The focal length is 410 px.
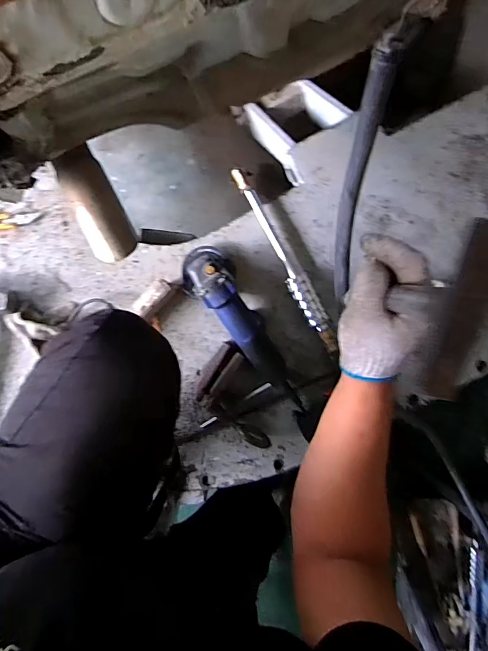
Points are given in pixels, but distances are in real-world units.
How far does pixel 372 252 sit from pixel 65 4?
275 mm

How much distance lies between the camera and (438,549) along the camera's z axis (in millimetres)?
1235

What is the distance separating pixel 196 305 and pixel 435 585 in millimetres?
1141

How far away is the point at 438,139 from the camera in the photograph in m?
0.780

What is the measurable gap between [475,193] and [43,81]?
777mm

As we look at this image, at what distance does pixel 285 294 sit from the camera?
791 mm

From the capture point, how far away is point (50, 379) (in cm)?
41.8

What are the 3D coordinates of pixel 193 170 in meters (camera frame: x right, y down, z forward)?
(-0.166, -0.513, 1.349)

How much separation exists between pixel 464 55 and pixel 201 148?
2.763 feet

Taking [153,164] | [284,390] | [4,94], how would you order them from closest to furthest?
[4,94] < [284,390] < [153,164]

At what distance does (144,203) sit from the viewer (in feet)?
4.240

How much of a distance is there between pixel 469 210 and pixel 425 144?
15.0 centimetres

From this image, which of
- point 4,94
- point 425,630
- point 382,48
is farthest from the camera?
point 425,630

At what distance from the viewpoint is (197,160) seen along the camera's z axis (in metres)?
1.356

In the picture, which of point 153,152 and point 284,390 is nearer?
point 284,390

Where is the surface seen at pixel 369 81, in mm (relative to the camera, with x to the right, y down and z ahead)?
(99, -191, 321)

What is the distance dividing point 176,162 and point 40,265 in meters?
0.707

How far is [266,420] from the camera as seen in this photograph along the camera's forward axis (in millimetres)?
807

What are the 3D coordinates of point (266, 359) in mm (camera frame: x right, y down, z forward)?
(42, 64, 766)

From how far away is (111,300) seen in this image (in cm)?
81.0

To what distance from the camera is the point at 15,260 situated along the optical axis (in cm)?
81.5

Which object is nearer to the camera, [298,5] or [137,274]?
[298,5]

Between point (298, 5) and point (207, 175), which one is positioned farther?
point (207, 175)
